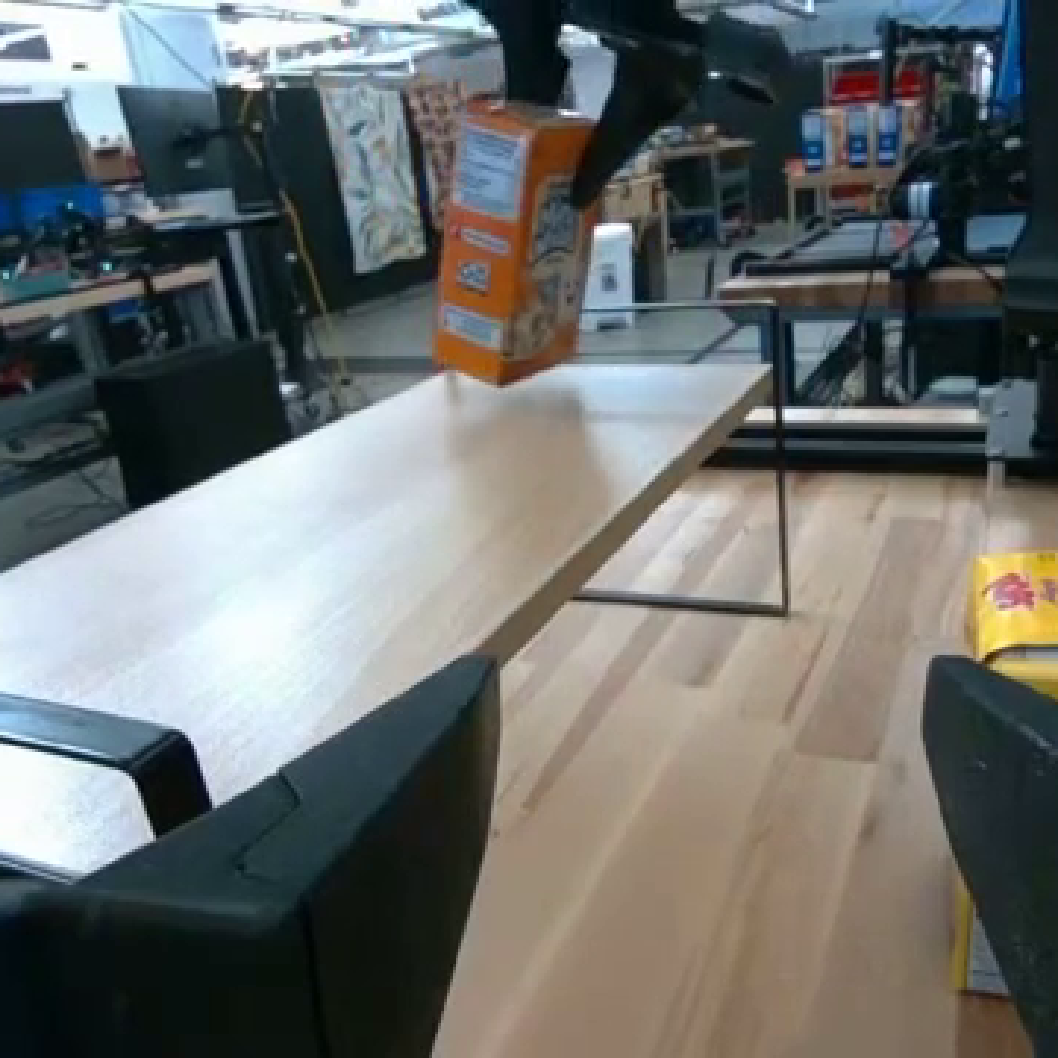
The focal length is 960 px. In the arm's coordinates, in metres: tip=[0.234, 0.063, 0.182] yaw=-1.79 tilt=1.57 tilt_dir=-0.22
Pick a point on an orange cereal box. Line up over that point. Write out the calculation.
Orange cereal box: at (509, 242)
Where the gripper would land: below the picture
Gap right in the picture: about -0.065 m
Gap up in the picture: about 0.352 m
Picture right, in the arm's axes = (cos(yaw), sin(yaw)) = (cos(-1.79), sin(-1.79)) = (-0.217, -0.976)
Picture up, in the arm's axes = (-sin(yaw), cos(yaw)) = (0.976, -0.217)
Move = gap right * picture right + gap up * picture up = -0.065 * (-0.217, -0.976) + 0.352 * (0.976, -0.217) = (0.358, -0.013) m
New position = tip + move = (0.234, 0.063) + (0.358, -0.013) = (0.592, 0.050) m
Distance to move = sqrt(0.358^2 + (-0.013)^2) = 0.358 m
Lined up already (within 0.02 m)? 0.358 >= 0.02, so no
